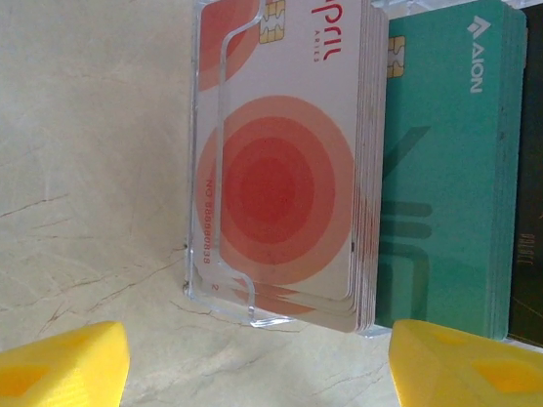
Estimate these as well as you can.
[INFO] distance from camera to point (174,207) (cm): 12
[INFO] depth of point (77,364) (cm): 7
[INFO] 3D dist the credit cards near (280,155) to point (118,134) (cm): 5
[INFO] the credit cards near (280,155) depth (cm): 11
